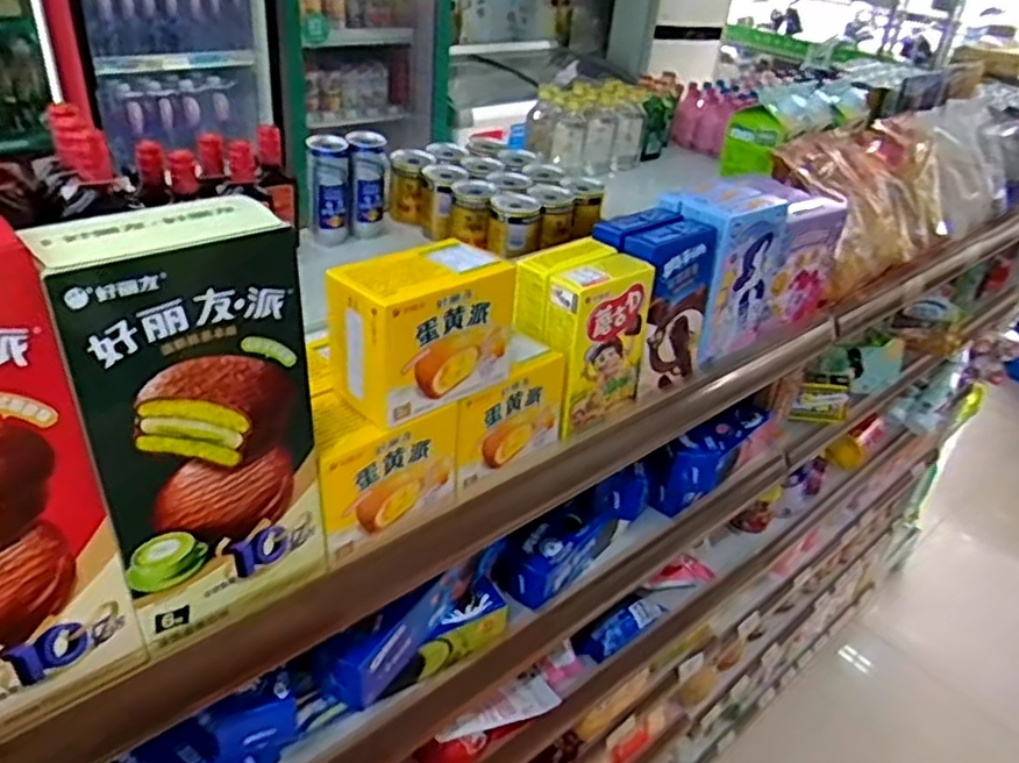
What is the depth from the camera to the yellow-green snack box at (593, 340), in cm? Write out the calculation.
Edge pixels: (581, 238), (581, 430)
Actual span across the line of sight ≈ 16.1 cm
Apparent span = 430 - 238 = 192 px
Focal length ≈ 760 px
Depth = focal length × actual span / apparent span = 760 × 16.1 / 192 = 63.7 cm
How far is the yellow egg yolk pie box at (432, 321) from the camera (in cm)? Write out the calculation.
Edge pixels: (326, 331), (511, 331)
Actual span across the line of sight ≈ 12.2 cm
Apparent span = 511 - 326 = 185 px
Depth = focal length × actual span / apparent span = 760 × 12.2 / 185 = 50.1 cm
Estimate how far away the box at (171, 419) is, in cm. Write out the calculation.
Edge pixels: (145, 207), (264, 594)
Actual span across the line of sight ≈ 21.6 cm
Apparent span = √((264 - 145)² + (594 - 207)²) = 405 px
Depth = focal length × actual span / apparent span = 760 × 21.6 / 405 = 40.5 cm
